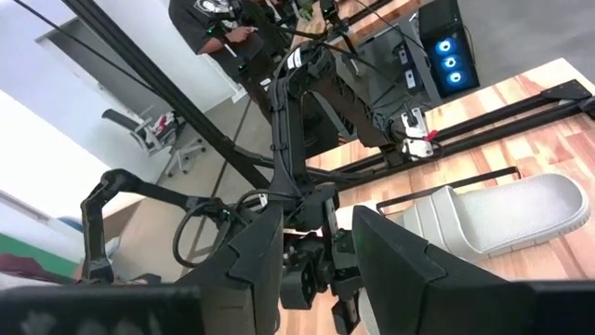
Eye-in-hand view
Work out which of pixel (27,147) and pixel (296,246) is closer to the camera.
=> pixel (296,246)
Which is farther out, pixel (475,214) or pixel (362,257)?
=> pixel (475,214)
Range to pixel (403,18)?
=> 148.1 centimetres
